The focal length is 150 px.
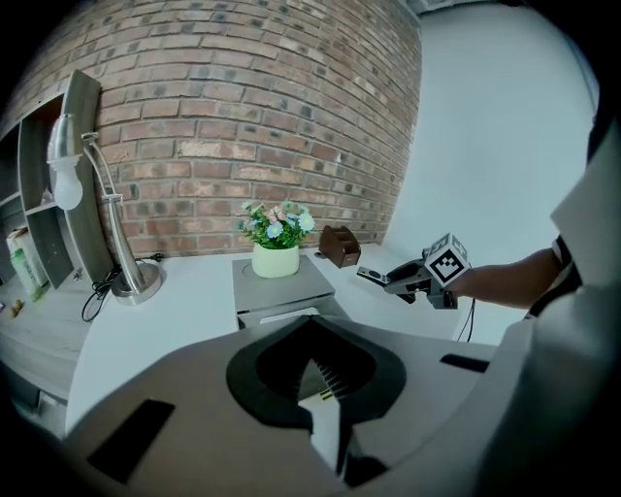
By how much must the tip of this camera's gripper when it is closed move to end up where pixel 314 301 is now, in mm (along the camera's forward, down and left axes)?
(231, 82, -8)

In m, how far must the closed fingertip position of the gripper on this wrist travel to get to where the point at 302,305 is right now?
0.232

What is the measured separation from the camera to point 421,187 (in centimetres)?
69.3

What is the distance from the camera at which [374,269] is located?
0.599 metres

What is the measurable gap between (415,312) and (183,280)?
717 mm

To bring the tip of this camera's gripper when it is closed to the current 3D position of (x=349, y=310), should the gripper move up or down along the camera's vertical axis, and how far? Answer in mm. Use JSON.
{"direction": "down", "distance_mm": 123}

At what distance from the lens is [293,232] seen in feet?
1.130

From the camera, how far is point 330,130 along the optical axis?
45.8cm

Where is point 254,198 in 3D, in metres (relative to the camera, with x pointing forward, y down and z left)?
(0.460, -0.158, 0.179)

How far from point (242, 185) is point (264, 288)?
1.067ft

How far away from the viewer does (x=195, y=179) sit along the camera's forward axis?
346 millimetres

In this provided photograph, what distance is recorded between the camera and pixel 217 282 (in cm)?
36.5

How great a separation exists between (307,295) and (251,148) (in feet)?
1.480

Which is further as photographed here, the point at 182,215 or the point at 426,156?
the point at 426,156

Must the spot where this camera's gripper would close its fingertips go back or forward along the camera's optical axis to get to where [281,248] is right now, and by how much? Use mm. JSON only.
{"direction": "forward", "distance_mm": 235}

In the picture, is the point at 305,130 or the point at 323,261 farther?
the point at 323,261

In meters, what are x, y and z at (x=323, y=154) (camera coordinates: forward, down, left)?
(0.495, -0.341, -0.057)

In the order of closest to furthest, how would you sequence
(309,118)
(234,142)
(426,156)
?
(234,142) < (309,118) < (426,156)

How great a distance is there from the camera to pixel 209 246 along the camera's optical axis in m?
0.454

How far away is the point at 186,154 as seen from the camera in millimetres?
302

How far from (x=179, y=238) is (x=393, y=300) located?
2.424 ft

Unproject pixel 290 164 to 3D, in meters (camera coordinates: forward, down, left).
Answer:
(0.461, -0.278, 0.060)

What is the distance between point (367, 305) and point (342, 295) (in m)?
0.081

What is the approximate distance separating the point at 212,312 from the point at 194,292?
0.085 meters

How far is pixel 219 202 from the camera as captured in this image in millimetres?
412

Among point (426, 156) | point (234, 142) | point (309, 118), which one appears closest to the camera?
point (234, 142)

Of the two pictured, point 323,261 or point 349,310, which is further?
point 323,261
